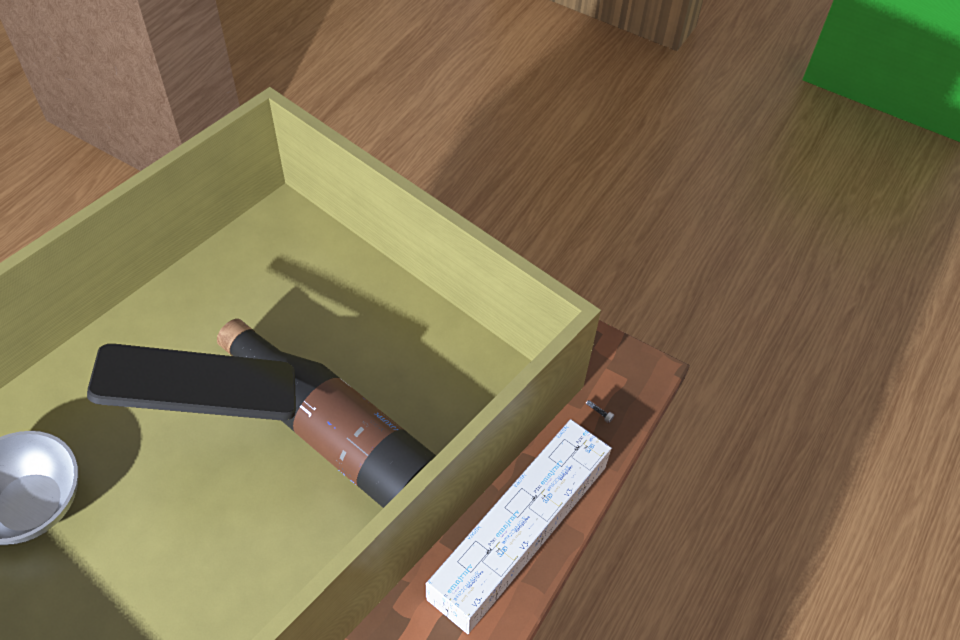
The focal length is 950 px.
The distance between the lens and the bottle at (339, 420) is 0.77 m.
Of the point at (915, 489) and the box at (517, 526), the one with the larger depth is the point at (915, 489).
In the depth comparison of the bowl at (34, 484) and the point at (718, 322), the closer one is the bowl at (34, 484).
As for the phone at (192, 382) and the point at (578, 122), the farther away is the point at (578, 122).
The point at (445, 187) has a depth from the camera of 2.18 m.
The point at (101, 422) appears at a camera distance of 0.83 m.
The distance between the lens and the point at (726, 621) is 1.61 m.
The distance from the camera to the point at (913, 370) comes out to 1.92 m.
